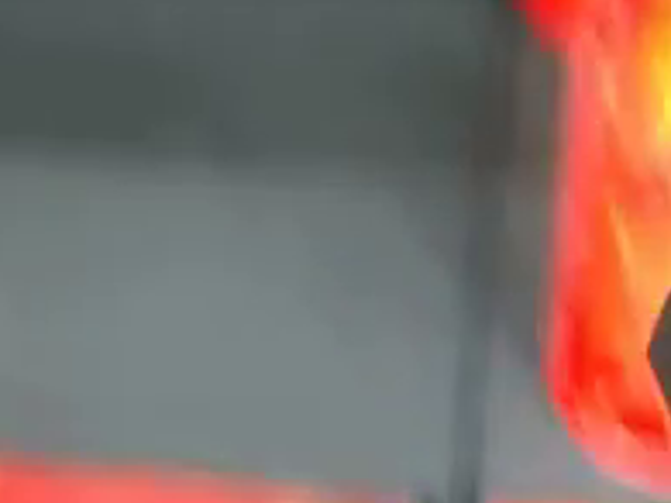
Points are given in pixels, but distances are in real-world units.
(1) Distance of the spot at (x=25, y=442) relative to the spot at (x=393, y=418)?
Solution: 11.1cm.
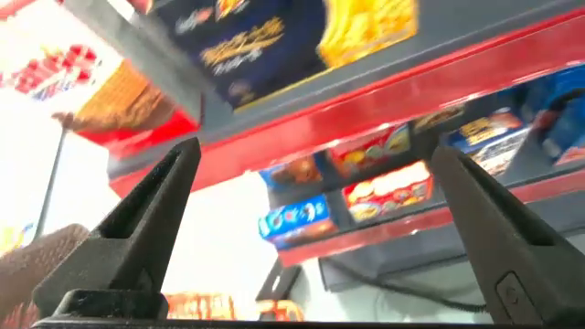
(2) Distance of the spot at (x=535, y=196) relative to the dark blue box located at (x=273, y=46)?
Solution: 52.6cm.
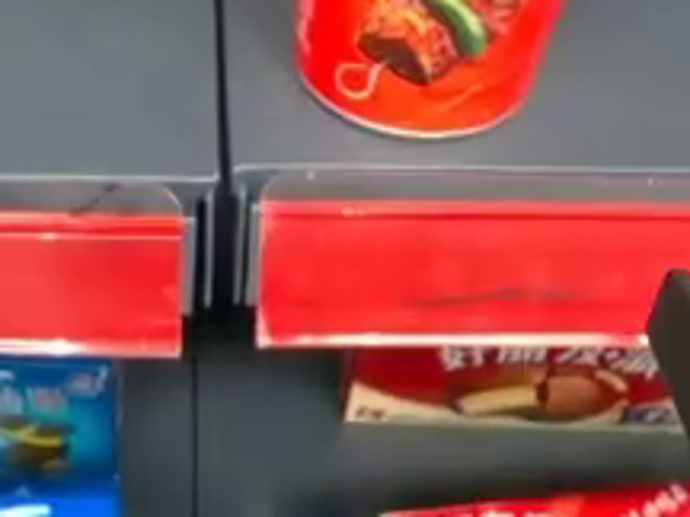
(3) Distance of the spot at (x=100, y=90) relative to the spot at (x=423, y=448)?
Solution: 41.4cm.
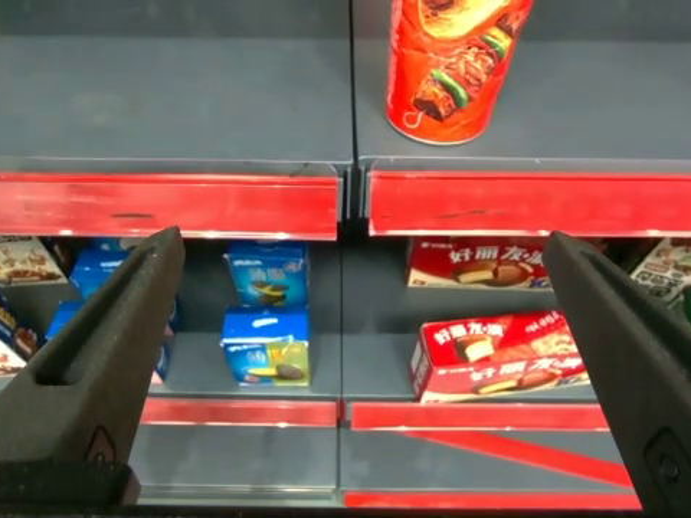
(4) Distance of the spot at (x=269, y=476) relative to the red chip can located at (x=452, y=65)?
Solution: 67.6cm.
